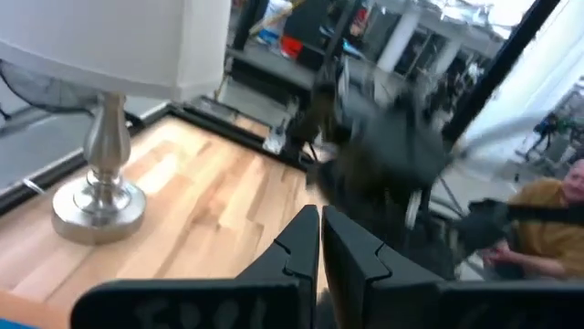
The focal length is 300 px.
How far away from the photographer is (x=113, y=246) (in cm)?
40.2

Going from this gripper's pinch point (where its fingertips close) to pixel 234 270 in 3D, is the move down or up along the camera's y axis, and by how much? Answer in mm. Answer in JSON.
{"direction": "down", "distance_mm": 135}

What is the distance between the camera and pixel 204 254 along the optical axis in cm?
44.5

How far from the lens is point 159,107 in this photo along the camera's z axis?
676 mm

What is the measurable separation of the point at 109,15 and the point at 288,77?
872mm

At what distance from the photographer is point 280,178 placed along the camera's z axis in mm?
651

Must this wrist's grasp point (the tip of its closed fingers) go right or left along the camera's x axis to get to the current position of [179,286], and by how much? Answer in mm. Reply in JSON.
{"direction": "left", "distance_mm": 24}

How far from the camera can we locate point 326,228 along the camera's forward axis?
90 mm

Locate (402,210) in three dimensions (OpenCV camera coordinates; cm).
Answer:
(8.2, 3.3, 22.3)

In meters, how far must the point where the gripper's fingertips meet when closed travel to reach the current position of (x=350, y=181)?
0.136

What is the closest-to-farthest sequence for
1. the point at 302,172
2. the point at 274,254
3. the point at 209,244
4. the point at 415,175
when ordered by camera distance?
the point at 274,254 < the point at 415,175 < the point at 209,244 < the point at 302,172

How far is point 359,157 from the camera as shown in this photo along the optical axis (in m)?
0.233

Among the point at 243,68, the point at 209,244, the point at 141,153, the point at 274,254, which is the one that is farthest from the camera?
the point at 243,68

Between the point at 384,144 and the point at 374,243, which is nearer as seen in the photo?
the point at 374,243

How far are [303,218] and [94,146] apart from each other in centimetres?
41.0

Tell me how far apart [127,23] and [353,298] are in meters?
0.281

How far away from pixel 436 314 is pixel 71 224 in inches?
18.77

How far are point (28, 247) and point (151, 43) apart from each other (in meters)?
0.310

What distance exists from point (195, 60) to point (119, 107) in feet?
0.523

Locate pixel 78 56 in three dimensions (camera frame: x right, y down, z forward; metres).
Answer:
(-0.183, -0.094, 0.248)

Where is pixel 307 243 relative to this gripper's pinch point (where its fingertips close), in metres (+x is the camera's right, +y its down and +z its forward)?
(-0.007, 0.000, -0.035)

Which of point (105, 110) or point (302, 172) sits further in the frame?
point (302, 172)

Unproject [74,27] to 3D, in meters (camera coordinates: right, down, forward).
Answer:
(-0.182, -0.115, 0.241)

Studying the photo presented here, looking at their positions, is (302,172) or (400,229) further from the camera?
(302,172)

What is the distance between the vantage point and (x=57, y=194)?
1.328ft

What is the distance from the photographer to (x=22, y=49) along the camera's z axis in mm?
242

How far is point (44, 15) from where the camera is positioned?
23.6 cm
